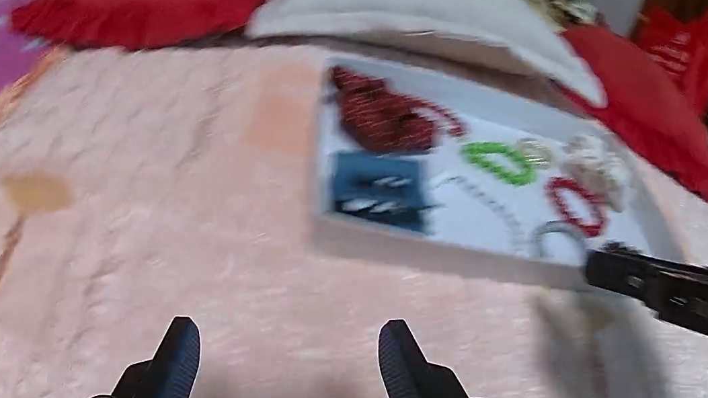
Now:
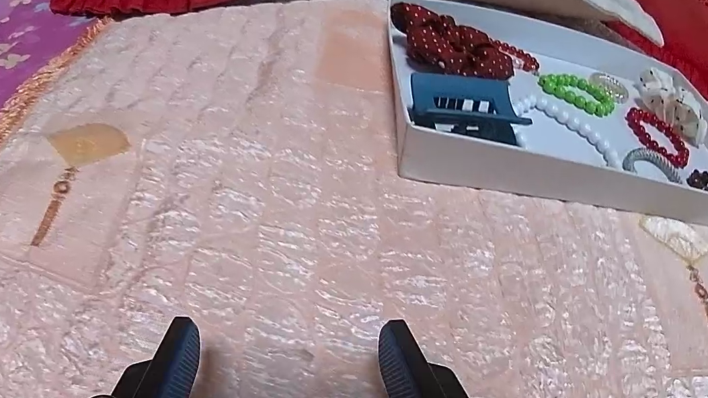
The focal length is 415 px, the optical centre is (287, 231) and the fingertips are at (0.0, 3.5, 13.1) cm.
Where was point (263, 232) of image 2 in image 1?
[185, 301]
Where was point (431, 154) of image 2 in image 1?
[340, 235]
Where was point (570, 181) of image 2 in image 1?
[471, 261]
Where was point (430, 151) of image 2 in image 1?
[339, 233]
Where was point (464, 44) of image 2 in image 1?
[394, 112]
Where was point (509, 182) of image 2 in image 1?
[412, 261]
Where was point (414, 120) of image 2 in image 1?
[329, 200]
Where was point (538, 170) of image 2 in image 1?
[440, 252]
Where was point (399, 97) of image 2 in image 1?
[320, 172]
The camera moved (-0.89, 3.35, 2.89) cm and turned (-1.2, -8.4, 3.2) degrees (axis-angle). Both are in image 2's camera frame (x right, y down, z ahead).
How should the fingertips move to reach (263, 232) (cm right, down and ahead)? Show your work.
In image 1: (185, 301)
Lens distortion: small
With the camera's turn undone = (185, 301) rotated by (1.2, 8.4, -3.2) degrees = (252, 294)
Shift in y = 294 - 232 = 62 px
Pixels from centre = 294 - 231 = 63 px
Depth = (focal length * move down - pixels from centre * move ahead) / shift = (415 * 3.35 - 63 * 2.89) / 62 = (1390.25 - 182.07) / 62 = 1208.18 / 62 = 19.5 cm
Right of the camera = (x - centre x) * depth / focal length = (263 - 287) * 19.5 / 415 = -1.1 cm
Down from the camera = (y - centre y) * depth / focal length = (232 - 231) * 19.5 / 415 = 0.0 cm
Offset = (right, down, depth) - fingertips = (-1.1, 0.0, 19.5) - (0.0, 3.5, 13.1) = (-1.1, -3.5, 6.4) cm
Between the fingers? no
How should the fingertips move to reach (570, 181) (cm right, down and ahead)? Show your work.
In image 1: (471, 261)
Lens distortion: too large to triangulate
Depth by eye: about 18.2 cm
Right of the camera: about 15.0 cm
Down from the camera: about -2.6 cm
Offset = (right, down, depth) - fingertips = (15.0, -2.6, 18.2) - (0.0, 3.5, 13.1) = (15.0, -6.1, 5.1) cm
Between the fingers? no
